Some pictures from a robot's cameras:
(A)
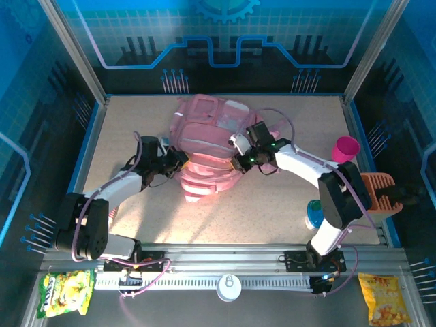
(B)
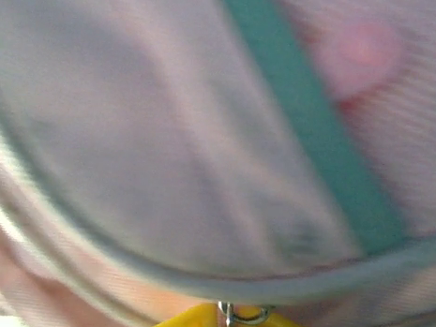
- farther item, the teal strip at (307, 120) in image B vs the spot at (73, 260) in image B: spot at (73, 260) in image B
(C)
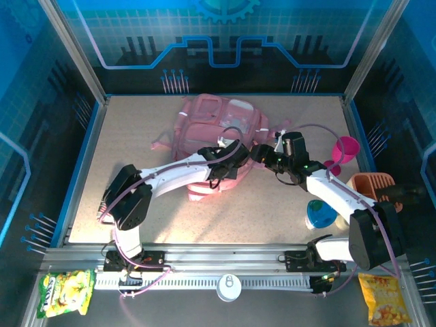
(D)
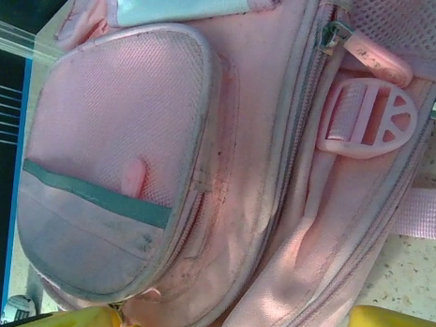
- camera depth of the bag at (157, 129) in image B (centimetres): 7.7
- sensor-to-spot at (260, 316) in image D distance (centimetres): 15.4
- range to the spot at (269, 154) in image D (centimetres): 16.2
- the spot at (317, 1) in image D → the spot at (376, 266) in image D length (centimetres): 13.9
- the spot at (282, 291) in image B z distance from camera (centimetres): 6.9
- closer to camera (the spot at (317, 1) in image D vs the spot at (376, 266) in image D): spot at (317, 1) in image D
